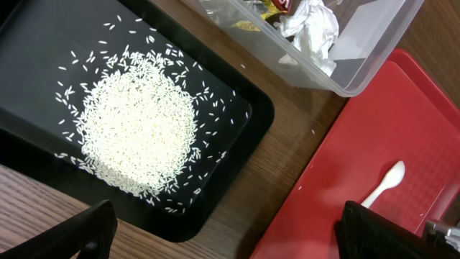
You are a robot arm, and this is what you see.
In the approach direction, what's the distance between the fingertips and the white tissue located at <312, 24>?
Roughly 18.9 cm.
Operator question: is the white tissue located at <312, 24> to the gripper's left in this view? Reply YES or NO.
NO
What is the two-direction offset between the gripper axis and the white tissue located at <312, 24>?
8.3 cm to the right and 6.5 cm up.
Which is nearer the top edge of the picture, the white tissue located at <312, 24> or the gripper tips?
The white tissue located at <312, 24>.
